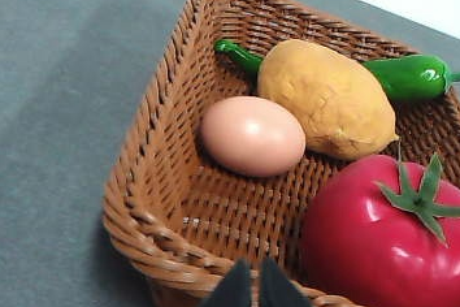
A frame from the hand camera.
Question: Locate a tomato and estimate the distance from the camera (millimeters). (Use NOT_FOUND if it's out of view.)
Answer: (398, 240), 236 mm

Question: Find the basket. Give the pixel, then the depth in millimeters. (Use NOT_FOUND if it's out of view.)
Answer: (172, 132), 272 mm

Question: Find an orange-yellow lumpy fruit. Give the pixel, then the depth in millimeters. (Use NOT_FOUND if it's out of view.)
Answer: (330, 98), 345 mm

